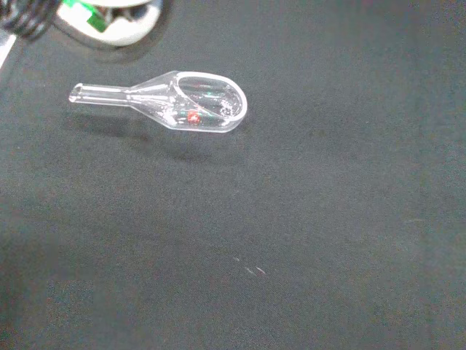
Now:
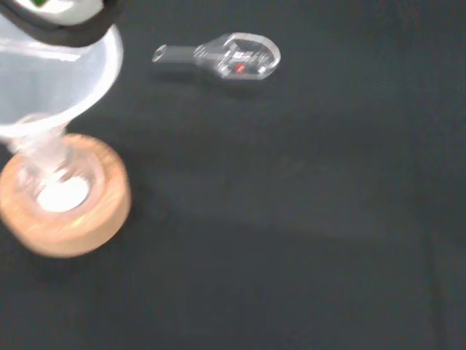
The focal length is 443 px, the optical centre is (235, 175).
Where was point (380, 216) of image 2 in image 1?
out of view
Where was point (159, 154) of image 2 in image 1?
[54, 244]
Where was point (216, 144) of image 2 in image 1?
[142, 231]
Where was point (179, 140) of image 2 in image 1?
[88, 223]
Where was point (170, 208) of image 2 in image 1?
[53, 336]
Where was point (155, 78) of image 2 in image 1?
[70, 125]
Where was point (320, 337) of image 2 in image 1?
out of view
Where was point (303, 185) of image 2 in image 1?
[262, 303]
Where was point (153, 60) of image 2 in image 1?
[70, 99]
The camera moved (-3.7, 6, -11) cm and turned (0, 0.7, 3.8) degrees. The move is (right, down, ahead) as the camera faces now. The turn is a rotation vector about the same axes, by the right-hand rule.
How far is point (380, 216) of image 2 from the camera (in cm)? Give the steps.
Same point in image 1: out of view, so can't triangulate
Estimated depth ≈ 34.5 cm
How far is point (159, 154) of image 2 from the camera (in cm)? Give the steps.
Same point in image 1: (54, 244)
Lens distortion: small
With the camera's turn undone = (54, 244) rotated by (0, -0.7, -3.8) degrees = (53, 256)
Disparity in x = 53 − 159 = -106 px
Pixels from centre = 53 − 235 = -182 px
Depth = (focal length × move right − pixels from centre × move ahead) ÷ disparity = (443 × (-3.7) − (-182) × (-11)) ÷ (-106) = (-1639.1 − 2002) ÷ (-106) = -3641.1 ÷ (-106) = 34.4 cm
